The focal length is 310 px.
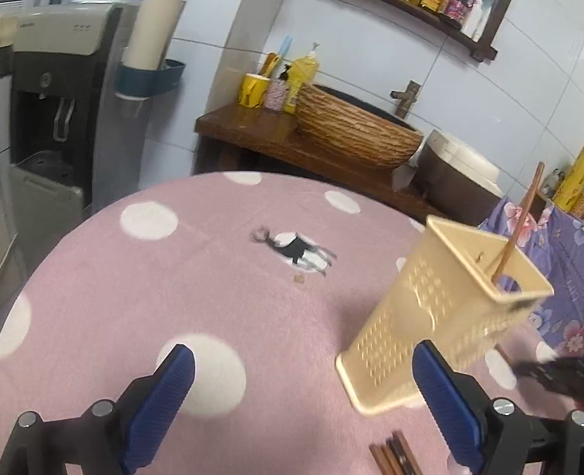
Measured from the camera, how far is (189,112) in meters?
0.735

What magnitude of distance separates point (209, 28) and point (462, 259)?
0.771 meters

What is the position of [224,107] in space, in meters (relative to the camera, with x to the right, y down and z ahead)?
(-0.201, -0.386, 0.831)

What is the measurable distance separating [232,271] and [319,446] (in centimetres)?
18.8

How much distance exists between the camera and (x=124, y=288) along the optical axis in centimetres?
23.9

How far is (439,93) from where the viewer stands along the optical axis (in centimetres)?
96.9

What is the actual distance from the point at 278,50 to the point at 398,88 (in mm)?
459

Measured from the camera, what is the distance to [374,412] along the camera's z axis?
21.9cm

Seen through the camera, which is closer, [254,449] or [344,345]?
[254,449]

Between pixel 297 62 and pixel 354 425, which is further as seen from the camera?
pixel 297 62

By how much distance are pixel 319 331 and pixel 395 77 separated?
3.385 feet

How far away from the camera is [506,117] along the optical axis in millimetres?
949

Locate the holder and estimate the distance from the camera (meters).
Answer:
[442,316], 0.160 meters

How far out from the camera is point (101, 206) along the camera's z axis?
677 mm

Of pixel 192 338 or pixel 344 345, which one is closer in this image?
pixel 192 338

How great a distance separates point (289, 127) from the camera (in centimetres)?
84.8

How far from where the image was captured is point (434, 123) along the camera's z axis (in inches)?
40.75

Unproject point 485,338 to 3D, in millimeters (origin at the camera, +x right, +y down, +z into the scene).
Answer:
(141, 71, 180)
